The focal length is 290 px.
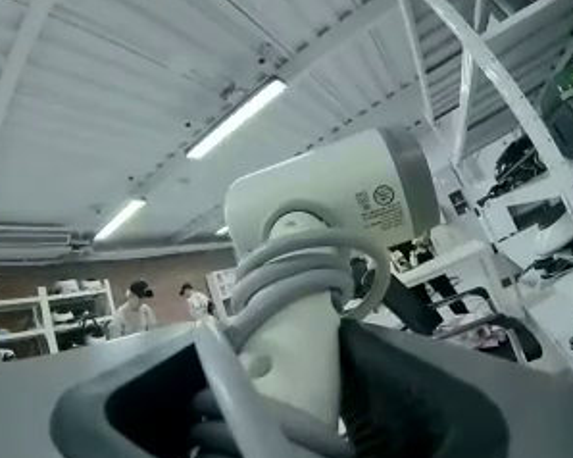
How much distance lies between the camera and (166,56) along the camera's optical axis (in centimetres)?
188.8

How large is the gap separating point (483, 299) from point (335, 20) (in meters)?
2.399

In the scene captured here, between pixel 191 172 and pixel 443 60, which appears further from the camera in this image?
pixel 191 172

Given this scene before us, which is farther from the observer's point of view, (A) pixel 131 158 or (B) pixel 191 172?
(B) pixel 191 172

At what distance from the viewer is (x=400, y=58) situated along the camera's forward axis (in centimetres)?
297.3

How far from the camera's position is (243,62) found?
2.264 m

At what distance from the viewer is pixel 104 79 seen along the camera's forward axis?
5.995ft

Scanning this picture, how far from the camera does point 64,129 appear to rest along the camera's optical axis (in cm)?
211.3

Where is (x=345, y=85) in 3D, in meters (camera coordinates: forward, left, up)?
(3.156, -0.717, 1.692)

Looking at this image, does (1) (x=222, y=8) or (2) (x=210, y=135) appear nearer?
(1) (x=222, y=8)

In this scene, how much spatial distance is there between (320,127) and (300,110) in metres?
0.698

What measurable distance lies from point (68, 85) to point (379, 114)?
3.978 meters

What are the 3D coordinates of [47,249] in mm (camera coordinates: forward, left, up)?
(3624, 3542, -423)

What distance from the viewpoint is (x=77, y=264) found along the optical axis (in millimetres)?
4471

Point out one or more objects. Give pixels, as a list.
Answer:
- pale cord [283, 262]

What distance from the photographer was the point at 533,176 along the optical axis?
1351 mm

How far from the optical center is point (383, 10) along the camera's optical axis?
6.373 ft

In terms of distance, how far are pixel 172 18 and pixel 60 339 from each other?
454.5cm
